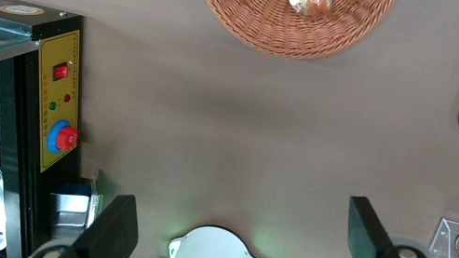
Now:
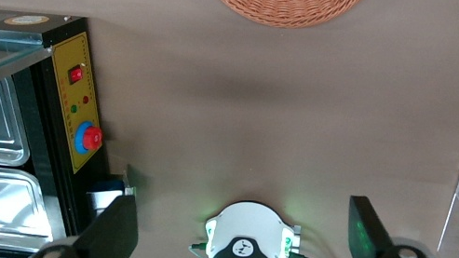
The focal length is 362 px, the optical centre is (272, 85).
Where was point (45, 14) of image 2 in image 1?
[41, 6]
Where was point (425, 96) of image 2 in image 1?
[411, 146]
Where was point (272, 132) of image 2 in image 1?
[251, 159]
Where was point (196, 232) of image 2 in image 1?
[159, 250]
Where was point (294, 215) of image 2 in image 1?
[262, 248]
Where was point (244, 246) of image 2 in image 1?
out of view
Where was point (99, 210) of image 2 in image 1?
[61, 214]
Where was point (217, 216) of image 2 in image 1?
[182, 237]
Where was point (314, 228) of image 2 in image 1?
out of view
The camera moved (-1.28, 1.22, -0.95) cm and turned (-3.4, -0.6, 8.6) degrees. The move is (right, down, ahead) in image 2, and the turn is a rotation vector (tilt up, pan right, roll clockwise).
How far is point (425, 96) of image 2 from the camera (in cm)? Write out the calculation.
Match in image 1: (411, 146)
Lens distortion: small
Without the rotation = (411, 146) rotated by (3.4, 0.6, -8.6) degrees = (420, 103)
Disparity in y = 103 - 96 = 7 px, too small to triangulate
Depth ≈ 62.5 cm
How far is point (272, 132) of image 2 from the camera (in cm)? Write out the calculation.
Match in image 1: (251, 159)
Lens distortion: small
Without the rotation = (251, 159) rotated by (3.4, 0.6, -8.6) degrees = (265, 139)
Disparity in x = 265 - 272 = -7 px, too small to triangulate
Depth ≈ 68.0 cm
